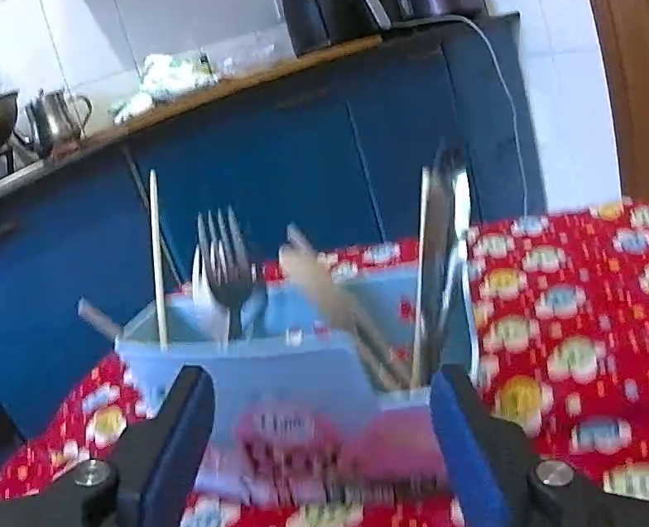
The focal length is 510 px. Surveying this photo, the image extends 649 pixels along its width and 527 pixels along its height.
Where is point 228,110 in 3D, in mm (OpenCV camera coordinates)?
(-170, -271, 862)

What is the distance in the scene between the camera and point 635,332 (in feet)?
0.965

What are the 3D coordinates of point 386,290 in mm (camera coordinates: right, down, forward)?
(33, 15, 269)

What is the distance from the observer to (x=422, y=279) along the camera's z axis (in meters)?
0.253

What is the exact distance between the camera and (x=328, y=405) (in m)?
0.230

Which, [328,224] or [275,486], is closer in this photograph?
[275,486]

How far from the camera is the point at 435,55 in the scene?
118.8 cm

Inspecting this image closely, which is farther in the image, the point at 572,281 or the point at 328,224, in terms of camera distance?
the point at 328,224

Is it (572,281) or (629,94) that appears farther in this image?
(629,94)

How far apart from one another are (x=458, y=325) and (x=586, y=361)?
0.368 ft

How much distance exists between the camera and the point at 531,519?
0.229 feet

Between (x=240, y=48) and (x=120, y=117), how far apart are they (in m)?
0.668

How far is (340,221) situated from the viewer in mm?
1065

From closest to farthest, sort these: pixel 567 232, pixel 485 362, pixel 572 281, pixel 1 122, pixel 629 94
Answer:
pixel 485 362, pixel 572 281, pixel 567 232, pixel 1 122, pixel 629 94

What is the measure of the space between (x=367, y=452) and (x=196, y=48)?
1333 mm

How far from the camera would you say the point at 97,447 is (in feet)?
1.198

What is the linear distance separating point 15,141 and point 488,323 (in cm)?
114.5

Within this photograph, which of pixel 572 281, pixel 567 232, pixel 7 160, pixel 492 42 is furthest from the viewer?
pixel 492 42

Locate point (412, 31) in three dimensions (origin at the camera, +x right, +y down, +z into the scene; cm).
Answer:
(23.7, -61.8, 124.5)

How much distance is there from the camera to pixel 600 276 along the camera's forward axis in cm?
36.8

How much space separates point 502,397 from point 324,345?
14.0 centimetres

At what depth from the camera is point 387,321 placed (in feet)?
0.904

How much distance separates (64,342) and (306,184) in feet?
1.784
